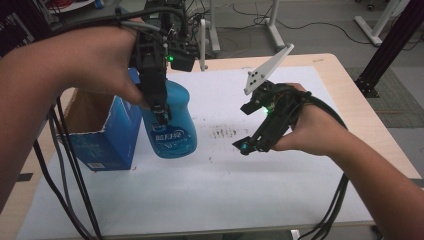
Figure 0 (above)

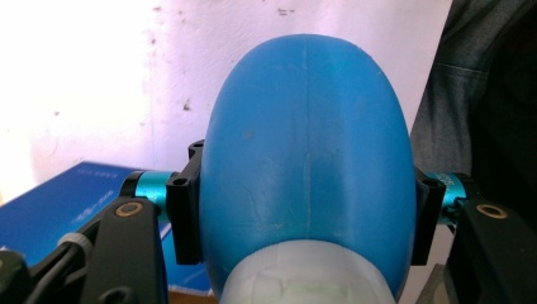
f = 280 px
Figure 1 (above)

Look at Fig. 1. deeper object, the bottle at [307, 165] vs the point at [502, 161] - the point at [502, 161]
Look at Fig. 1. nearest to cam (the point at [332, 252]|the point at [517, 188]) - the point at [332, 252]
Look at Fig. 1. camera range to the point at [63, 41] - 28.9 centimetres
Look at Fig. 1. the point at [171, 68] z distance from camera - 29.6 centimetres
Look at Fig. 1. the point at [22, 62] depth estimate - 29.9 centimetres
